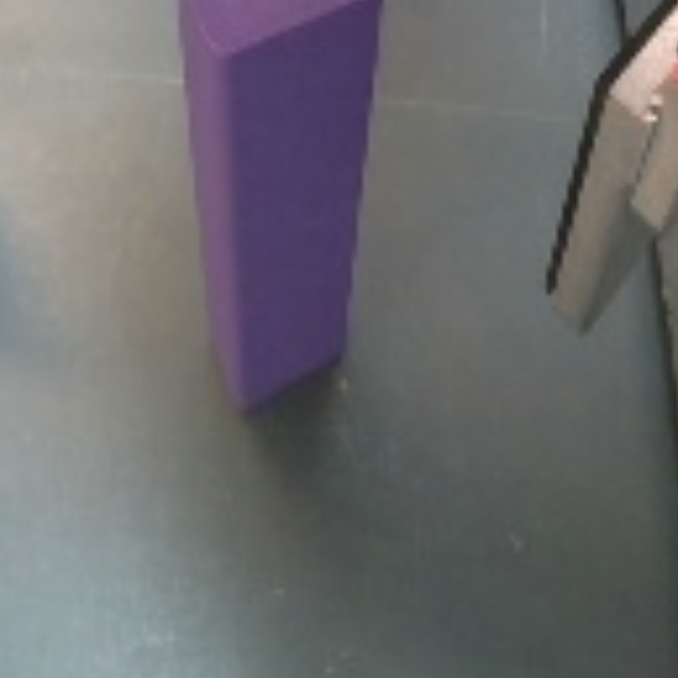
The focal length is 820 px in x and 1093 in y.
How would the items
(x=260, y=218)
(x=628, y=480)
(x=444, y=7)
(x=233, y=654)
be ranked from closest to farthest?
1. (x=260, y=218)
2. (x=233, y=654)
3. (x=628, y=480)
4. (x=444, y=7)

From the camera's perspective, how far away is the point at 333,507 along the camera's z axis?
209 mm

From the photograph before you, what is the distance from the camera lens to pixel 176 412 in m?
0.215

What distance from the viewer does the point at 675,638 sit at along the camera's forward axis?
0.202 metres

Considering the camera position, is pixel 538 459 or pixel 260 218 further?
pixel 538 459

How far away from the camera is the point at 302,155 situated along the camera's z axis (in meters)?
0.155

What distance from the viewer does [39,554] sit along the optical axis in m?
0.200

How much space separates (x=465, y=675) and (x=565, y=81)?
14.8 cm

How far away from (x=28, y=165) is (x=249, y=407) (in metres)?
0.089

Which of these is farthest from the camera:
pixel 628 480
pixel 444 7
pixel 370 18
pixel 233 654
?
pixel 444 7

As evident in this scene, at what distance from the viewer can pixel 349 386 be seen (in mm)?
221

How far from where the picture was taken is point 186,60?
0.488 feet

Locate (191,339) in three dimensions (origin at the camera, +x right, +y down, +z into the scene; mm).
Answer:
(-40, 0, 223)

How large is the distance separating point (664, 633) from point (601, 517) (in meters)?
0.025

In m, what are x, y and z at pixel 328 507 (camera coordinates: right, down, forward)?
(-0.002, 0.031, 0.209)

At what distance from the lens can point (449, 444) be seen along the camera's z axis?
21.7cm

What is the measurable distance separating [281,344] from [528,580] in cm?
7.4

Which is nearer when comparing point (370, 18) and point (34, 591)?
point (370, 18)

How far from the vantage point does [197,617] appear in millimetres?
197

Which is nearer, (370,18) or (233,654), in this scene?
(370,18)

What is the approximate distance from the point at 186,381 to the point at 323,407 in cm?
3.6

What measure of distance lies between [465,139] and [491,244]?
0.099ft

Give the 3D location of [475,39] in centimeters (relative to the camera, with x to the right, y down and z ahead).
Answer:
(4.6, -7.6, 27.0)
